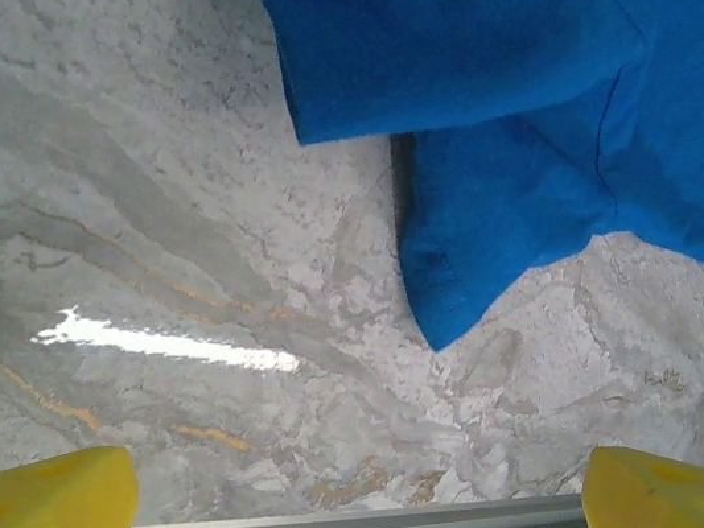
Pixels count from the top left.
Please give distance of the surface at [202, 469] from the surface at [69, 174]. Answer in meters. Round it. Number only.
0.09
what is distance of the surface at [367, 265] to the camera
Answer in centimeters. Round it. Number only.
16
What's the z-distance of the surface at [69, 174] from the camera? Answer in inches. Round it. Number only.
4
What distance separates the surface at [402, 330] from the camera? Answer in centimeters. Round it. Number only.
18
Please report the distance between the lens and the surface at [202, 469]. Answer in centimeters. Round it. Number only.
15
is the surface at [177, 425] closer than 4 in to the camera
No.
